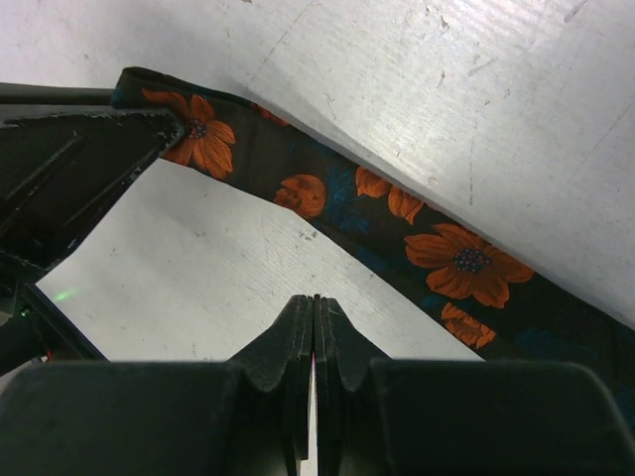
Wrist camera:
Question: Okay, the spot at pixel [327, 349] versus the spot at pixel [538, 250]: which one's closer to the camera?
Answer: spot at pixel [327, 349]

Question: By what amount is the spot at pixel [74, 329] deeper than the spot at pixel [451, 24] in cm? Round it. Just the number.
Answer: 25

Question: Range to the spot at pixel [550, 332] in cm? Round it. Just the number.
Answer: 15

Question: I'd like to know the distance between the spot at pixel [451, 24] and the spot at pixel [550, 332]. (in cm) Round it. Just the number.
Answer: 12

